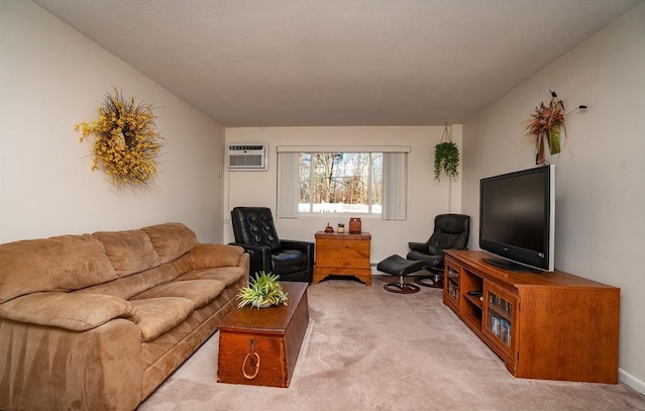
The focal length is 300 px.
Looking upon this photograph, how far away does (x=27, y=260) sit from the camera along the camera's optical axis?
1641 mm

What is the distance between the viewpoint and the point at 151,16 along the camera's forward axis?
2.02 metres

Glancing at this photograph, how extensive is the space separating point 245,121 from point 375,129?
2.04m

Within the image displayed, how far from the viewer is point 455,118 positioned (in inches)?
173

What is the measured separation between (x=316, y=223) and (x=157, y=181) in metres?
2.46

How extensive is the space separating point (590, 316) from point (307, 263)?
9.41ft

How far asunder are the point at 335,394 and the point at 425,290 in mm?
2495

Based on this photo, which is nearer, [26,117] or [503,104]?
[26,117]

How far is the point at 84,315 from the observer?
1.41 metres

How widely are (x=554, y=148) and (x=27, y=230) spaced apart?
12.9ft

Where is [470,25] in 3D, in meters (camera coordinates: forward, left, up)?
(2.07, -1.01, 1.22)

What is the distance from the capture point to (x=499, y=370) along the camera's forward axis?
205 cm

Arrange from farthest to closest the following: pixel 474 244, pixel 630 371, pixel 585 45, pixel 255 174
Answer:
pixel 255 174
pixel 474 244
pixel 585 45
pixel 630 371

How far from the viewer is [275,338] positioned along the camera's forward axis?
179cm

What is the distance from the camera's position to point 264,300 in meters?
2.14

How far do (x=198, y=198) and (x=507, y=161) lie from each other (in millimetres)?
3848

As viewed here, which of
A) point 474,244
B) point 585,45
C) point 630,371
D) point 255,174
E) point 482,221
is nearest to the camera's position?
point 630,371

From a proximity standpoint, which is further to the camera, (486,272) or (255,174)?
(255,174)

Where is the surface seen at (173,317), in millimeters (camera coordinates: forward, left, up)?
(1859, 914, -686)

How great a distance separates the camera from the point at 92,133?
2.40 m

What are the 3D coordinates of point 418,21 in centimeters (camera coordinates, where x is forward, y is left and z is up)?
(203, -64, 122)

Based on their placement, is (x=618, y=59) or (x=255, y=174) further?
(x=255, y=174)

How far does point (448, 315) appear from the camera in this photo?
304 centimetres
